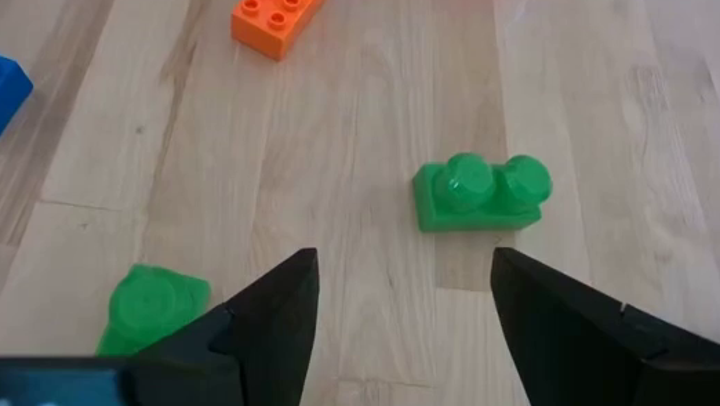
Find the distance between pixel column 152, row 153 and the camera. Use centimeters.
About 21.5 cm.
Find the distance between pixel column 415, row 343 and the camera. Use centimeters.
About 21.1 cm.
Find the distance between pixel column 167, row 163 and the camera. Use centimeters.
About 21.5 cm.
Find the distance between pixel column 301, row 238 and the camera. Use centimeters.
About 21.7 cm.
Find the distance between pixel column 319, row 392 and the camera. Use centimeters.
About 19.3 cm.
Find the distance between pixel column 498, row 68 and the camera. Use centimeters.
About 29.1 cm.
